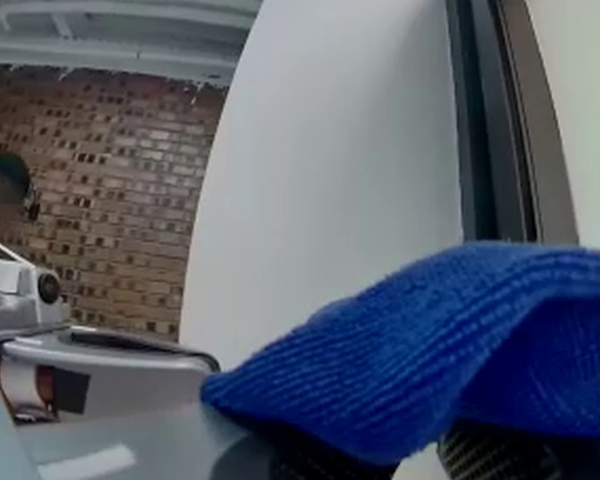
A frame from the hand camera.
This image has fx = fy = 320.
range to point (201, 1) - 58.7 inches
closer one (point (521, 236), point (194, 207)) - point (521, 236)
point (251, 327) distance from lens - 11.7 inches
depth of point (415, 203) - 13.2 inches
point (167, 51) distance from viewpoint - 70.6 inches
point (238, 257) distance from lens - 12.1 inches
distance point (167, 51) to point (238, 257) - 78.9 inches
